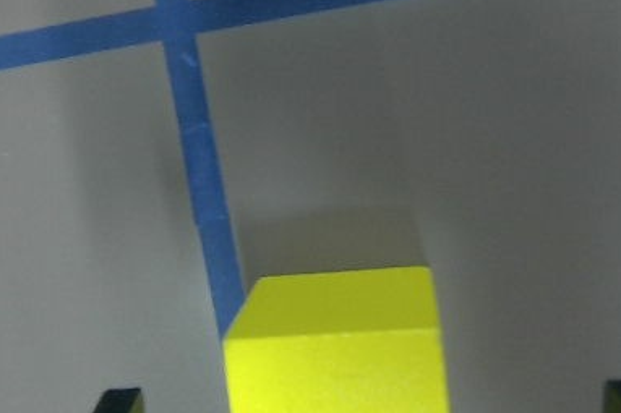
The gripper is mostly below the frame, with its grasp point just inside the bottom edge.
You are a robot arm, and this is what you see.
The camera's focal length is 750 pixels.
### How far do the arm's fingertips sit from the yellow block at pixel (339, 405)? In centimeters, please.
About 0.8 centimeters straight-line.

